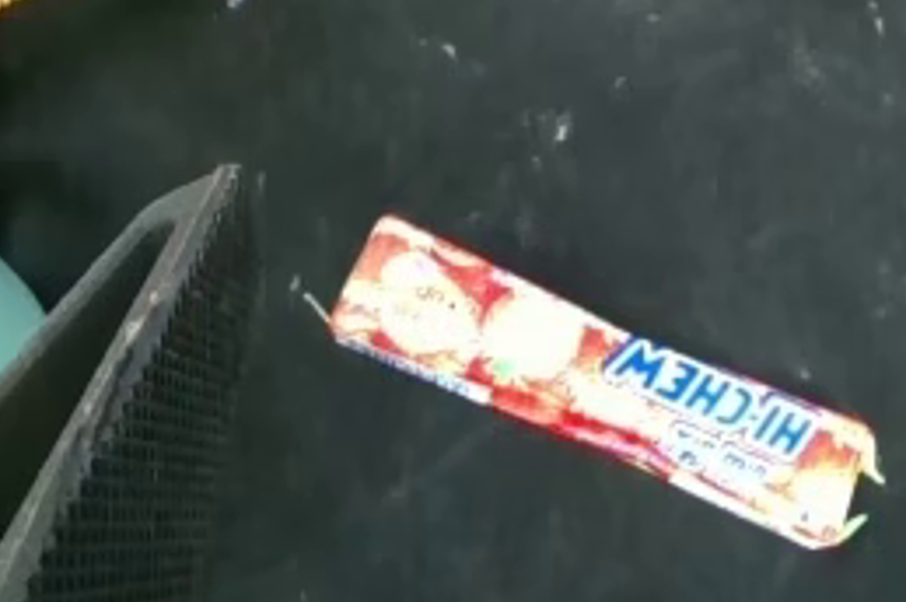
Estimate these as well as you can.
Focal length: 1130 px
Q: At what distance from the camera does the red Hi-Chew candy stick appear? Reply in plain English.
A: That's 25.6 cm.
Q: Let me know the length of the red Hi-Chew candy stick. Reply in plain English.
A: Somewhere around 12.4 cm.
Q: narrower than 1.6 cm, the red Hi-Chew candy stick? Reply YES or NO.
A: NO
